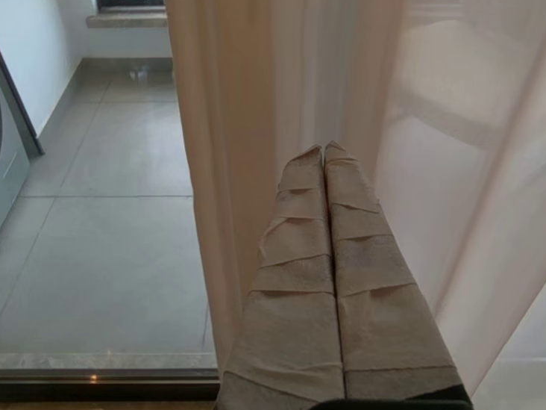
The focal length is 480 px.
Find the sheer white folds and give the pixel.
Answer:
[535, 160]

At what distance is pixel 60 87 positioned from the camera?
2025 mm

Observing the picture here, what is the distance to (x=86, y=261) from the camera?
152.7 centimetres

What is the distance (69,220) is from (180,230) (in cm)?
37.9

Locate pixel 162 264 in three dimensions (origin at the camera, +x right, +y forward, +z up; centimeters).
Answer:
(-33.7, 151.8, -18.6)

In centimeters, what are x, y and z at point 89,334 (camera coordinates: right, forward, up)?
(-50.4, 136.6, -35.9)

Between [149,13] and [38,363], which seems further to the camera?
[149,13]

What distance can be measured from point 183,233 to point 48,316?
0.46 meters

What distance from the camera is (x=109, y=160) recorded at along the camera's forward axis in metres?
1.83

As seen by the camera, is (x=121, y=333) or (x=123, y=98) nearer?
(x=121, y=333)

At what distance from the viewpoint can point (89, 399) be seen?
124.2 centimetres

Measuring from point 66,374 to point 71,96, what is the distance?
127.0 centimetres

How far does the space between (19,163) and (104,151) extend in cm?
29.8

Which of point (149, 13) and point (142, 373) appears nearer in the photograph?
point (142, 373)

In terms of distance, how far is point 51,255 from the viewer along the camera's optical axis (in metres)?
1.55

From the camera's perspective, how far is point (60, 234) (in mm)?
1600

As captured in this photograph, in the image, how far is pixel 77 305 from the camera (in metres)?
1.43

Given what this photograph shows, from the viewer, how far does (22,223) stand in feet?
5.35
